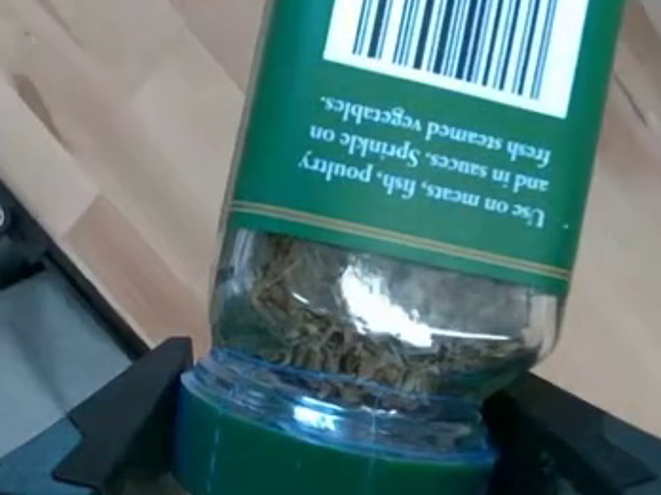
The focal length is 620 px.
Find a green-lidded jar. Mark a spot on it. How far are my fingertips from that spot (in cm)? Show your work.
Where the fingertips would meet: at (319, 363), depth ≈ 10.9 cm
Green-lidded jar: at (424, 114), depth ≈ 7.0 cm
Forward = object depth − fingertip depth = 7.0 − 10.9 = -3.9 cm
Right of the fingertips ≈ 0.8 cm
Down from the fingertips ≈ -3.5 cm
Total distance = √(forward² + right² + down²) = √((-3.9)² + 0.8² + (-3.5)²) = 5.3 cm
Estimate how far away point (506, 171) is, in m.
0.071
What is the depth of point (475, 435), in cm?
7.5
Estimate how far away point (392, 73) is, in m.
0.070
